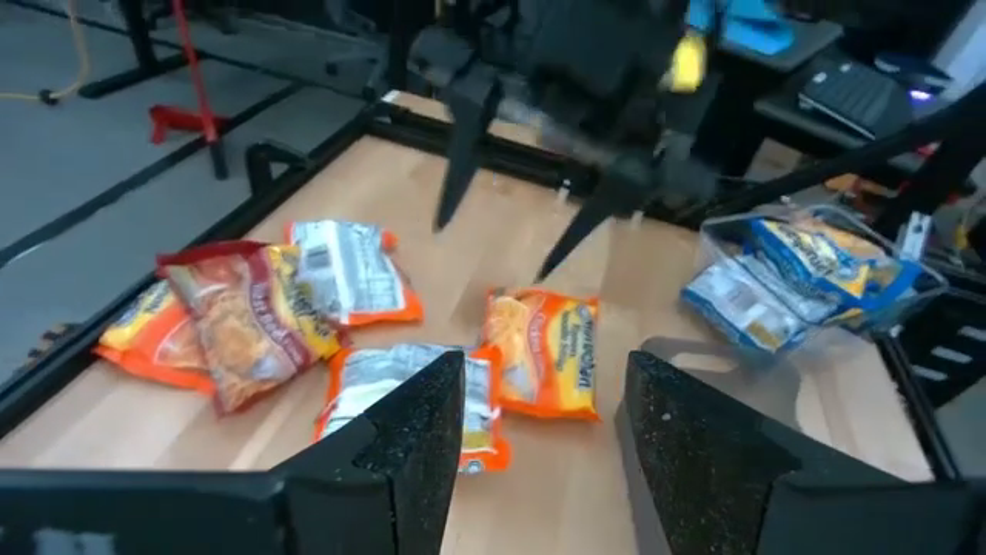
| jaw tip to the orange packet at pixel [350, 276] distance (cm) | 39 |
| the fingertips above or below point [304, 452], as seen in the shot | above |
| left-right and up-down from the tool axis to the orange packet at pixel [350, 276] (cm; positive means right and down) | (-15, 10) |
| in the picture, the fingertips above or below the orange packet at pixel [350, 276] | below |
